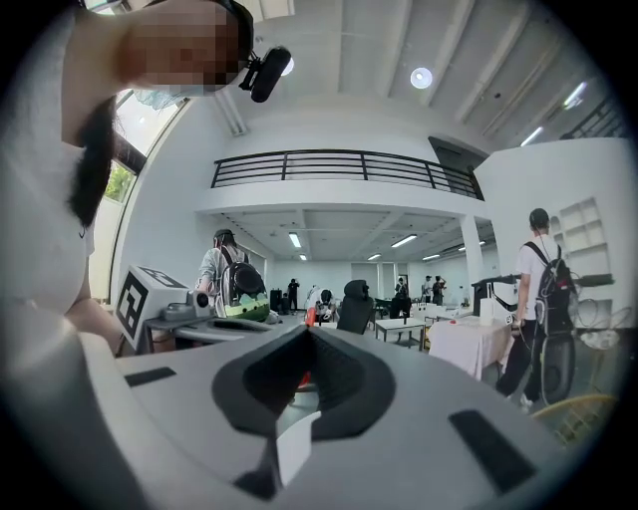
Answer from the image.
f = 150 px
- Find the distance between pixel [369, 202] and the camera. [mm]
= 2139
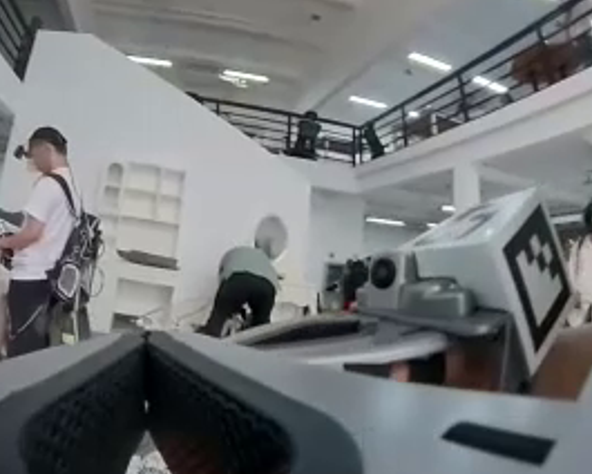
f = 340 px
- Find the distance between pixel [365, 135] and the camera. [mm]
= 6648
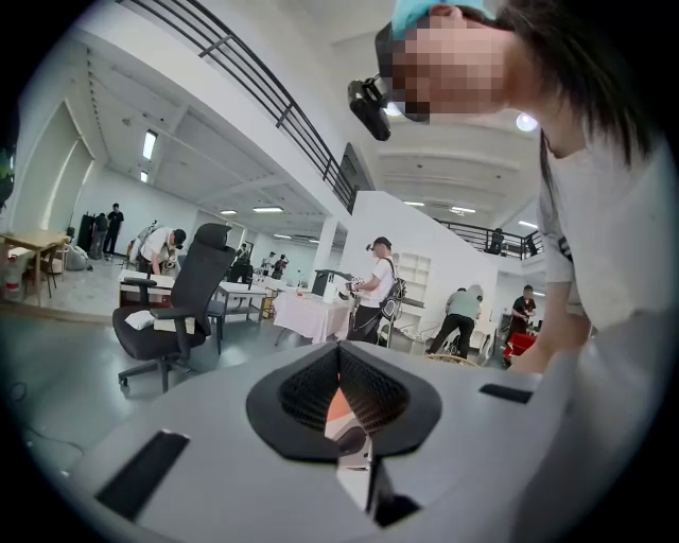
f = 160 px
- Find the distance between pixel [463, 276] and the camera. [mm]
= 2960
